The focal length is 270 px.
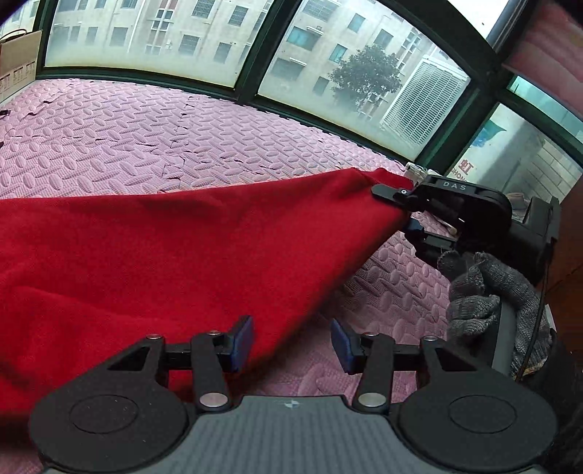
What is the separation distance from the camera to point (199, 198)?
0.663ft

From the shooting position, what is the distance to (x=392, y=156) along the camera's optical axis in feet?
2.443

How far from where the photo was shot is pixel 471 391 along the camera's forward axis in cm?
5.5

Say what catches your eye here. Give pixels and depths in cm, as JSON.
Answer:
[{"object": "pink foam mat", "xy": [153, 146], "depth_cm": 29.3}]

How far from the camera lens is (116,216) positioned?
166mm

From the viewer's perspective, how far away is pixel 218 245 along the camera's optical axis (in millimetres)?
192

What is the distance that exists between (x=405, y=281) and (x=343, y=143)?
0.438 m

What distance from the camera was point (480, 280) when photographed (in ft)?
0.555

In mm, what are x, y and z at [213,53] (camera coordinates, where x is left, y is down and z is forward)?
(183, -468, 474)

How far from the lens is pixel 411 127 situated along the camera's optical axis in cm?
71.3

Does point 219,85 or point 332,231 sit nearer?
point 332,231

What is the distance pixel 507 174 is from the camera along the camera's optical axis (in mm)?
810

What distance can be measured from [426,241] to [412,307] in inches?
3.06

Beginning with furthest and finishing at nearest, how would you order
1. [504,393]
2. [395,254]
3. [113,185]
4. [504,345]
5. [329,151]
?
[329,151]
[395,254]
[113,185]
[504,345]
[504,393]

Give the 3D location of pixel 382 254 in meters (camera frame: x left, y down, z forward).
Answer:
(-0.115, -0.003, 0.338)

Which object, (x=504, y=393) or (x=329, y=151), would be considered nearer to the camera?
(x=504, y=393)

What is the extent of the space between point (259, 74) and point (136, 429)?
25.79 inches

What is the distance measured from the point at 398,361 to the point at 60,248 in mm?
203
